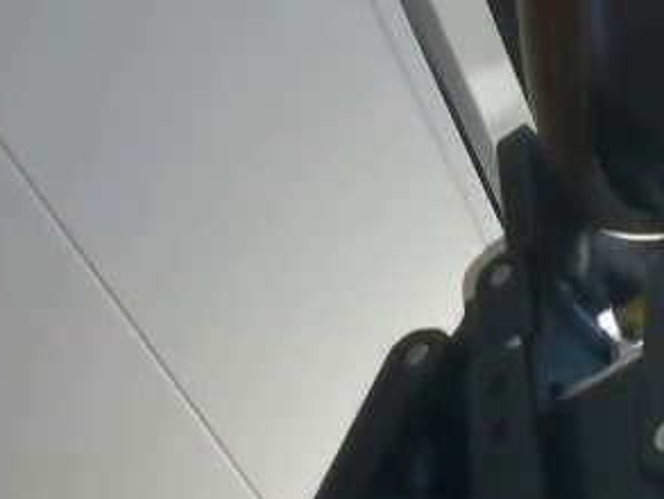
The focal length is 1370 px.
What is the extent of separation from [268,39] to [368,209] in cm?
26.1

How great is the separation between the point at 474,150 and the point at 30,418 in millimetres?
622

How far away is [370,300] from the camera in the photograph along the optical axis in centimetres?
172.0

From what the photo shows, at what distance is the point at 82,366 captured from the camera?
1.550 metres

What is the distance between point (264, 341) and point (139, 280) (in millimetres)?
195

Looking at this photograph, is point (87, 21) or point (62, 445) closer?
point (87, 21)

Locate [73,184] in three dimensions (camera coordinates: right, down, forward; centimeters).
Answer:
(-26.6, -6.6, 145.4)

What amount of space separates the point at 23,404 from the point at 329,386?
1.303 ft

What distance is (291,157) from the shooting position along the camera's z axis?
1578 mm

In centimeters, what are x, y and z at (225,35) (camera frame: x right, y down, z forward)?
(-11.1, -22.4, 147.3)

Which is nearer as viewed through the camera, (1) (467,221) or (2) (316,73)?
(2) (316,73)

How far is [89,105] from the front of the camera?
4.682ft

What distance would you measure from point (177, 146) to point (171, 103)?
0.050m

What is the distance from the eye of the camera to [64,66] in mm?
1397

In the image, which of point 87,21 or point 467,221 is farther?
point 467,221

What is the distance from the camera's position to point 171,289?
1.567 m

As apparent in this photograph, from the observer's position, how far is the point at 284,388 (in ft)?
5.616

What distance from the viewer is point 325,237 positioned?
64.82 inches

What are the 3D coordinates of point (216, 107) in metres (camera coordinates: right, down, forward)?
(-0.124, -0.152, 1.504)

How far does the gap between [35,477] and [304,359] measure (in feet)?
1.151

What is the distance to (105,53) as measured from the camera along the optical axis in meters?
1.414
